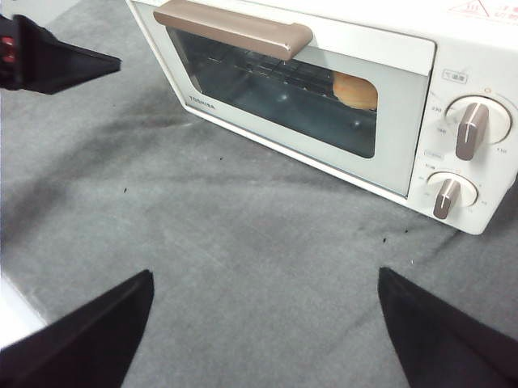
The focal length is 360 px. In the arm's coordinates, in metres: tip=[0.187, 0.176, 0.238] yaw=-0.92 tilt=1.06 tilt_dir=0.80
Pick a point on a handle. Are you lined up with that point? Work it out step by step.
Handle: at (270, 38)
Spot straight below the gripper: below the image
Offset right in the image ≈ -0.001 m
Offset up in the image ≈ 0.178 m
Image right, in the arm's axes = (cos(yaw), sin(yaw)) = (cos(-0.92), sin(-0.92)) = (0.606, -0.796)
Image up, in the arm's axes = (-sin(yaw), cos(yaw)) = (0.796, 0.606)
Move = offset right × image right + offset up × image up = -0.001 × (0.606, -0.796) + 0.178 × (0.796, 0.606) = (0.141, 0.109) m
Target = tip + move = (0.187, 0.176) + (0.141, 0.109) = (0.328, 0.285) m
Distance to move = √(0.141² + 0.109²) = 0.178 m
Lined up (within 0.02 m)? 0.178 ≥ 0.02, so no
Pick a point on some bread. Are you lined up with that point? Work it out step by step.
Bread: at (353, 90)
Spot straight below the gripper: below the image
Offset right in the image ≈ 0.051 m
Offset up in the image ≈ 0.200 m
Image right, in the arm's axes = (cos(yaw), sin(yaw)) = (cos(-0.92), sin(-0.92)) = (0.606, -0.796)
Image up, in the arm's axes = (-sin(yaw), cos(yaw)) = (0.796, 0.606)
Move = offset right × image right + offset up × image up = 0.051 × (0.606, -0.796) + 0.200 × (0.796, 0.606) = (0.190, 0.081) m
Target = tip + move = (0.187, 0.176) + (0.190, 0.081) = (0.377, 0.257) m
Distance to move = √(0.190² + 0.081²) = 0.207 m
Lined up (within 0.02 m)? 0.207 ≥ 0.02, so no
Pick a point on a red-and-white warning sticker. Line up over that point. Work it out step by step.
Red-and-white warning sticker: at (495, 11)
Spot straight below the gripper: below the image
Offset right in the image ≈ 0.122 m
Offset up in the image ≈ 0.142 m
Image right, in the arm's axes = (cos(yaw), sin(yaw)) = (cos(-0.92), sin(-0.92)) = (0.606, -0.796)
Image up, in the arm's axes = (-sin(yaw), cos(yaw)) = (0.796, 0.606)
Move = offset right × image right + offset up × image up = 0.122 × (0.606, -0.796) + 0.142 × (0.796, 0.606) = (0.187, -0.011) m
Target = tip + move = (0.187, 0.176) + (0.187, -0.011) = (0.374, 0.165) m
Distance to move = √(0.187² + (-0.011)²) = 0.187 m
Already lined up (within 0.02 m)? 0.187 ≥ 0.02, so no
